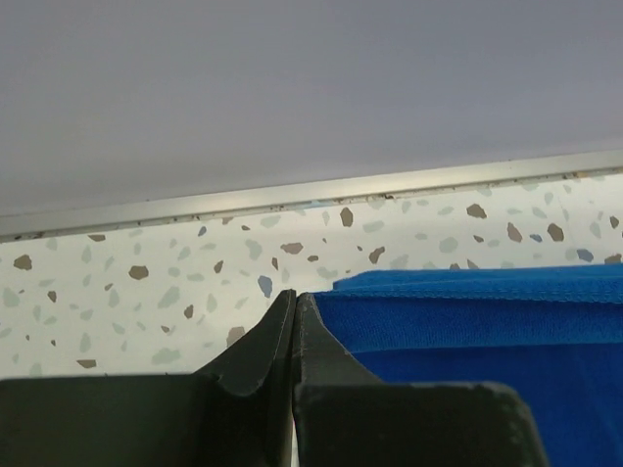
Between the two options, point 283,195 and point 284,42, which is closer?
point 284,42

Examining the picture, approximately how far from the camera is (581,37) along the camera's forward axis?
0.256m

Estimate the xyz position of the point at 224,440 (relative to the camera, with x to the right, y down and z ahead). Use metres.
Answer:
(-0.010, 0.024, 0.044)

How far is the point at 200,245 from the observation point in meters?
0.373

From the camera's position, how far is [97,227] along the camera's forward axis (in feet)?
1.276

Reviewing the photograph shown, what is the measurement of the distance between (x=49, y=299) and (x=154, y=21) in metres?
0.283

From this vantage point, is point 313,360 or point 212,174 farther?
point 212,174

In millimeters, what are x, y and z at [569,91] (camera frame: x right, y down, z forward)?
(214, -118, 310)

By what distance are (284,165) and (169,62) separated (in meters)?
0.156

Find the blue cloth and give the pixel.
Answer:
[468, 323]

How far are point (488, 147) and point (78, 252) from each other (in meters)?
0.422

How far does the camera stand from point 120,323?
13.80 inches

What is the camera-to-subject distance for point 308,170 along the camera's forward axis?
1.274 ft

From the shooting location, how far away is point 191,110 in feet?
0.941

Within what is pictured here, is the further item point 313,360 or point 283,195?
point 283,195

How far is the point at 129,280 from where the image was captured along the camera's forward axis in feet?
1.195

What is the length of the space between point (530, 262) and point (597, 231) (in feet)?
0.253

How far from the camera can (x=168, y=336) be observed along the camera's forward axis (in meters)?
0.345
